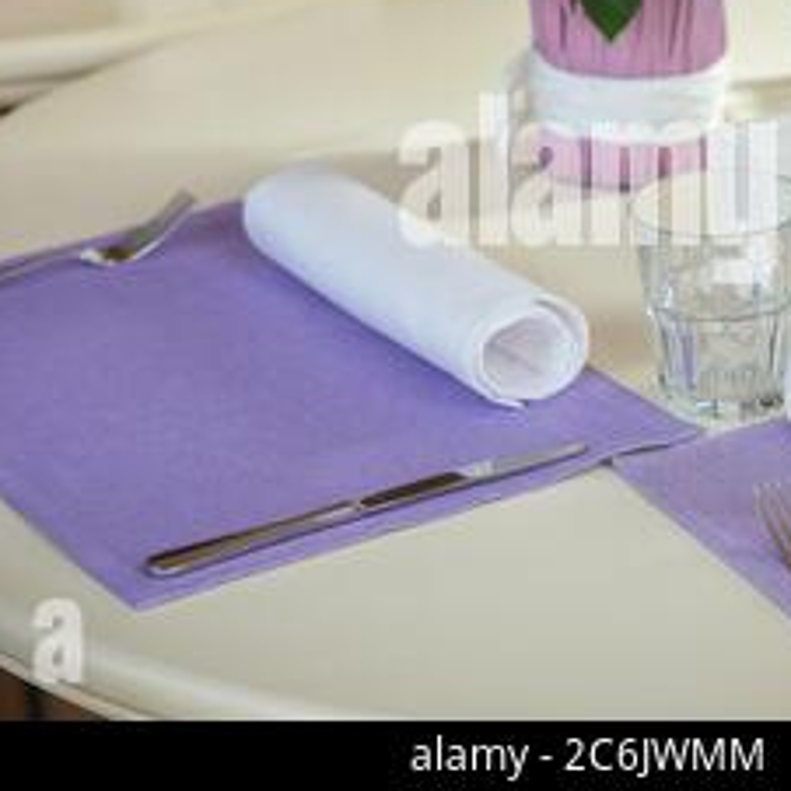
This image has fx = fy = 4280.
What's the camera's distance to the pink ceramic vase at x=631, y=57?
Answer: roughly 2.06 m
